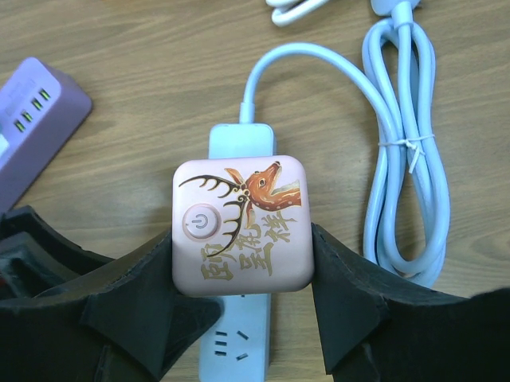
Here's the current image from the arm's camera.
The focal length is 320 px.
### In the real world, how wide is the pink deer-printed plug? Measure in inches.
A grasp on the pink deer-printed plug requires a jaw opening of about 2.1 inches.

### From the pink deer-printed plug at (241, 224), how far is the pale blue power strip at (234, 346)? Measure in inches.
Measured in 3D, the distance from the pink deer-printed plug at (241, 224) to the pale blue power strip at (234, 346) is 4.4 inches.

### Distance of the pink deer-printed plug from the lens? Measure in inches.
From the viewpoint of this photo, the pink deer-printed plug is 4.8 inches away.

